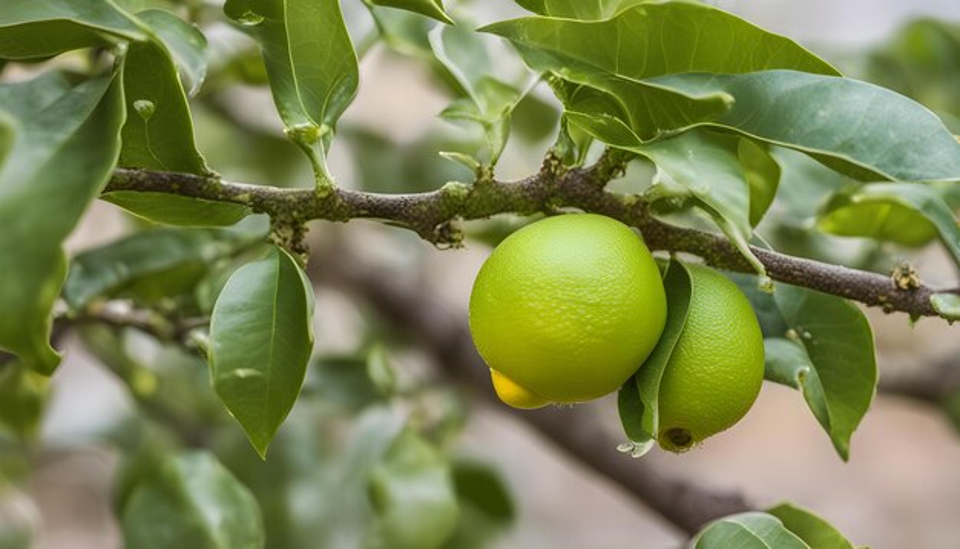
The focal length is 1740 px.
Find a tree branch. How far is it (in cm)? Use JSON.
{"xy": [528, 203], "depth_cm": 52.0}
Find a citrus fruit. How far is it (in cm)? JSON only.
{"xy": [566, 310], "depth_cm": 47.9}
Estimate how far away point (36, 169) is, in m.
0.437
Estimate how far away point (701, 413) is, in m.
0.497
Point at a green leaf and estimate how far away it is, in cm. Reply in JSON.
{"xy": [261, 344], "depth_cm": 49.8}
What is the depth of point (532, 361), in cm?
48.4
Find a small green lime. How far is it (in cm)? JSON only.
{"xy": [710, 364], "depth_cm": 49.5}
